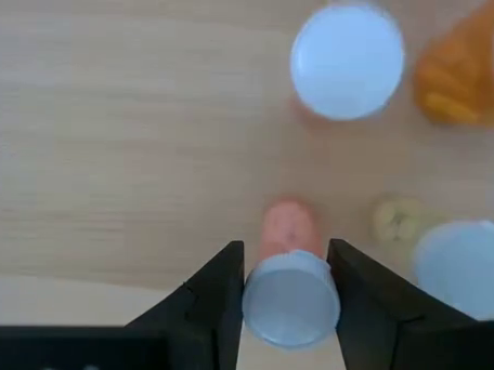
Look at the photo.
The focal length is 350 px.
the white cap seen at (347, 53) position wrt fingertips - Right: 15 mm; up: 58 mm; back: 3 mm
